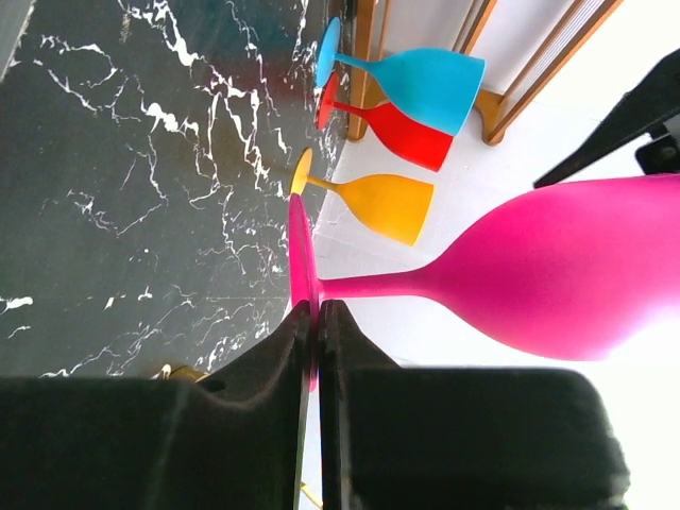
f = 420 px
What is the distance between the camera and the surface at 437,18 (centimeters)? 69.8 cm
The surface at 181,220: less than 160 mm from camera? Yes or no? no
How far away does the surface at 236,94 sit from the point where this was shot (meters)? 0.274 m
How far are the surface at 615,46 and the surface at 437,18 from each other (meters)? 0.284 m
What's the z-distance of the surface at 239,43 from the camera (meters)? 0.255 m
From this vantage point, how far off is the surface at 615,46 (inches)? 25.7 in
